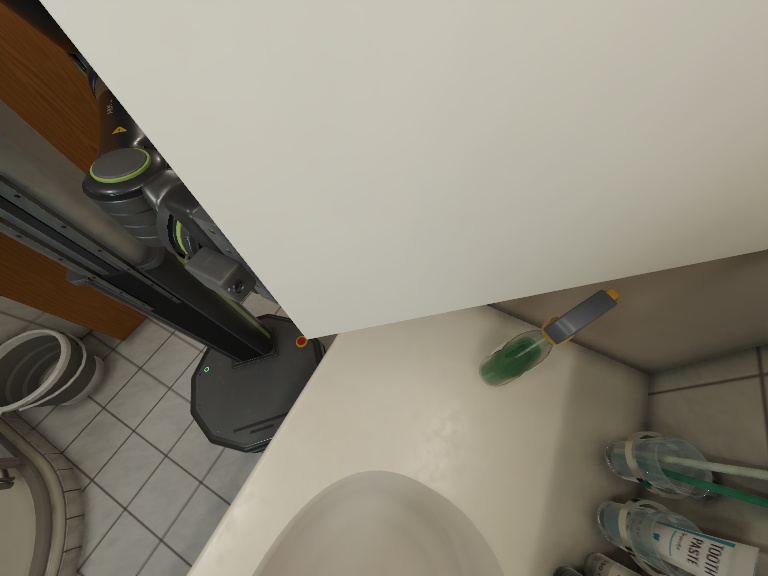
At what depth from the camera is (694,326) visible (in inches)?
15.97

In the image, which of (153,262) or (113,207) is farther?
(153,262)

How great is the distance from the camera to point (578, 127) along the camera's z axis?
8.2 cm

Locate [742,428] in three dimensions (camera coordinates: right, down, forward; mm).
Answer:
(466, 183, 360)

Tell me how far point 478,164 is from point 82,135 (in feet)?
4.881

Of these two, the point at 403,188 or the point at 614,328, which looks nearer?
the point at 403,188

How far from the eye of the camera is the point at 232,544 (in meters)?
0.424

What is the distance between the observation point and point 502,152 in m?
0.084

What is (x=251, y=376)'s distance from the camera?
106.8 cm

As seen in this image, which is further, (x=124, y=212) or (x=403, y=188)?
(x=124, y=212)

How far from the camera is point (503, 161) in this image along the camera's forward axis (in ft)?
0.286

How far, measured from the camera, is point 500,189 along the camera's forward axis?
0.321 feet

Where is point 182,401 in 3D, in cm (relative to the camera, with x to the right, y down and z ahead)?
(-92.5, 52.1, 127.0)

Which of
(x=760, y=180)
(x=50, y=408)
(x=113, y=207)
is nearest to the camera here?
(x=760, y=180)

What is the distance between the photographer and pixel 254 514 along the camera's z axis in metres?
0.441

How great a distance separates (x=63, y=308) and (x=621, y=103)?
172.7cm

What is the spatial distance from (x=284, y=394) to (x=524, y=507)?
844 millimetres

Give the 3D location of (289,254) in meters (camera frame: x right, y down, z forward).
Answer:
(-0.036, -0.013, 0.105)

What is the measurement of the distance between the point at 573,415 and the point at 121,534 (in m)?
1.604

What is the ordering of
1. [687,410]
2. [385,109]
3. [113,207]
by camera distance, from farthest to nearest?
[687,410]
[113,207]
[385,109]

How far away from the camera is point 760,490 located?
1.043ft

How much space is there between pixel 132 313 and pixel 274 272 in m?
1.758

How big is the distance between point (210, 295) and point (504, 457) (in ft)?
2.439
